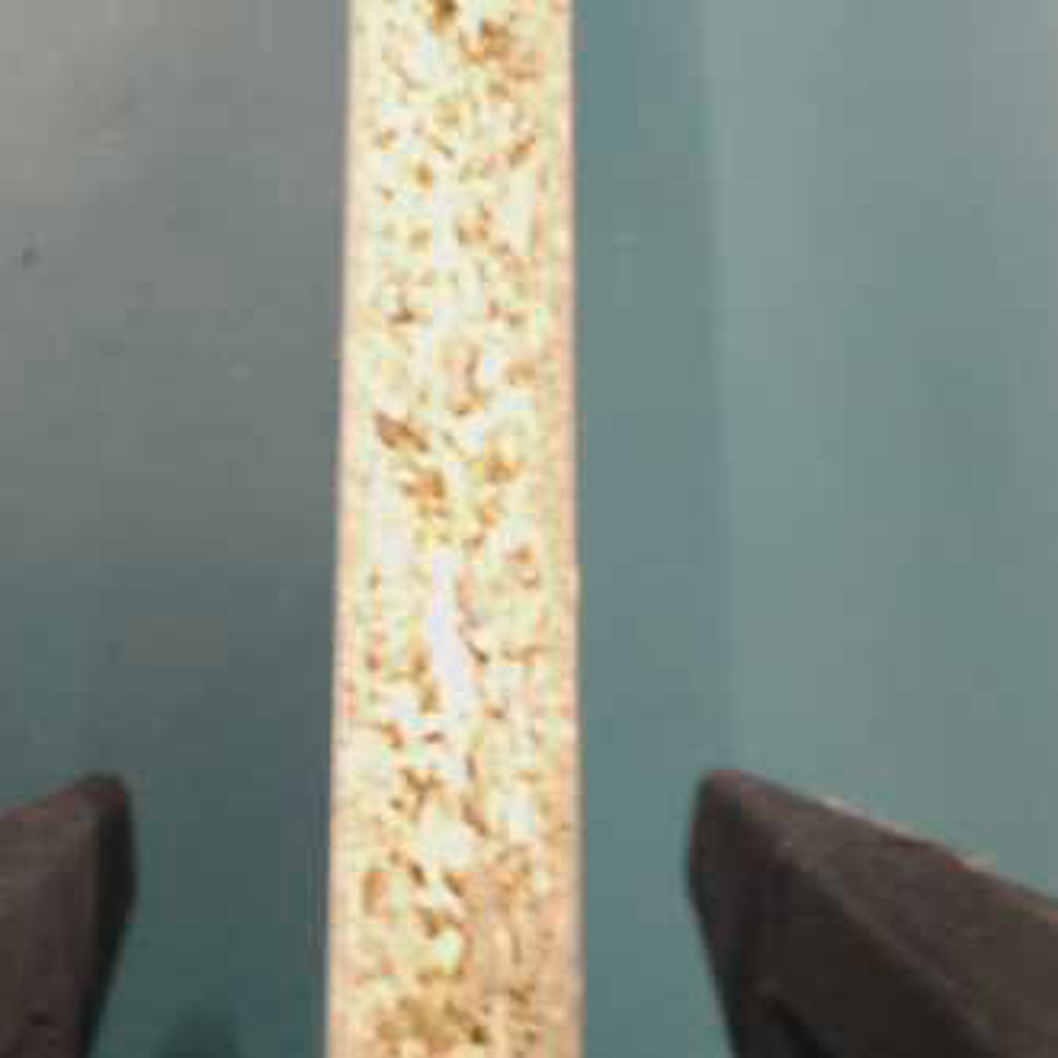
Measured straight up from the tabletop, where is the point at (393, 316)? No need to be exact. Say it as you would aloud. Five centimetres.
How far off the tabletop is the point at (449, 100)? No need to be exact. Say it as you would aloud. Five centimetres.
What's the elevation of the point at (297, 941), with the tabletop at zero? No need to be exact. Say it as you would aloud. Zero centimetres.
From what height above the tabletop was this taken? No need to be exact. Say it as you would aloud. Seventeen centimetres.
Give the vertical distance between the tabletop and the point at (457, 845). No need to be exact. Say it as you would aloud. Five centimetres.
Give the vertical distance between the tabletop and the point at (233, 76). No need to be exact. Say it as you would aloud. Zero centimetres.
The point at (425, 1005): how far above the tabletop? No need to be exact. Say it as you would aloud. Five centimetres.
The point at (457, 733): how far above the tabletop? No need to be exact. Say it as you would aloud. Five centimetres.
